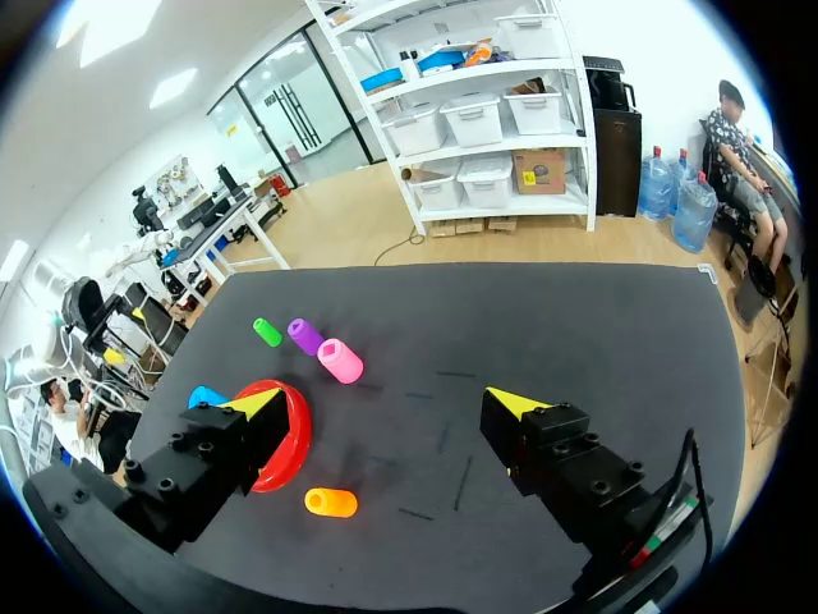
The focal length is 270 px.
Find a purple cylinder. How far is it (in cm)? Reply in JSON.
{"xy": [302, 333], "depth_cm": 36.6}
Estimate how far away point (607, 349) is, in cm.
22.4
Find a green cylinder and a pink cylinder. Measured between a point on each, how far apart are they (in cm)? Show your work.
Green cylinder: at (262, 326), depth ~ 41.8 cm
Pink cylinder: at (336, 357), depth ~ 30.6 cm
Difference across the image ~ 15.6 cm
Depth difference = 41.8 - 30.6 = 11.2 cm
Straight-line distance = sqrt(difference across the image**2 + depth difference**2) = sqrt(15.6**2 + 11.2**2) = 19.2 cm
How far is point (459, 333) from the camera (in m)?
0.325
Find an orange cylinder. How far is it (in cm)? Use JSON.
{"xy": [325, 502], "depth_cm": 19.1}
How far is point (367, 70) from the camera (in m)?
1.291
